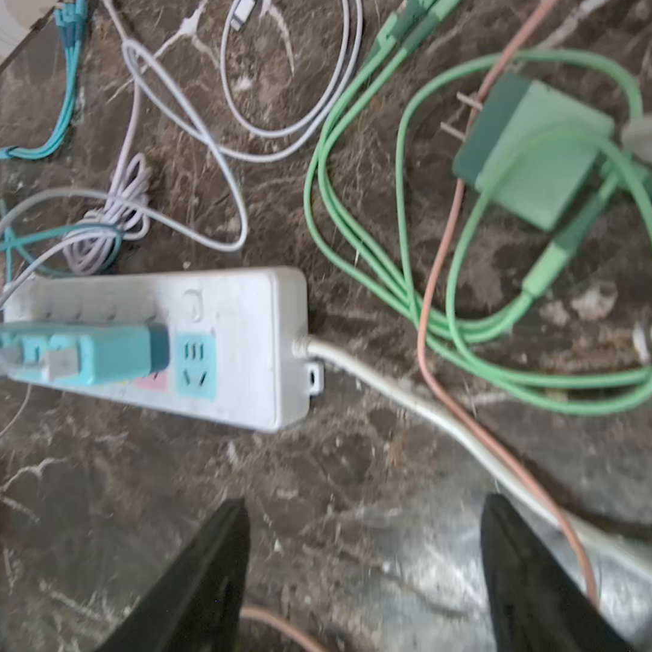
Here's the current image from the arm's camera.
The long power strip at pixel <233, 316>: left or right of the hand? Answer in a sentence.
To bring the tool in line with the long power strip at pixel <233, 316>, nudge it left.

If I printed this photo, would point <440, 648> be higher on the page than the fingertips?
No.

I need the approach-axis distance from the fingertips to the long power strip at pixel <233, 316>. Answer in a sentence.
The approach depth from the fingertips to the long power strip at pixel <233, 316> is about 12.6 centimeters.

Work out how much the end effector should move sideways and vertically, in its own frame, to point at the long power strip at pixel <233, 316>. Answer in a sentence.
Move the gripper 6.7 centimeters to the left and 2.3 centimeters down.

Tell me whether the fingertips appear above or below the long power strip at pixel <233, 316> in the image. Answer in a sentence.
In the image, the fingertips are below the long power strip at pixel <233, 316>.

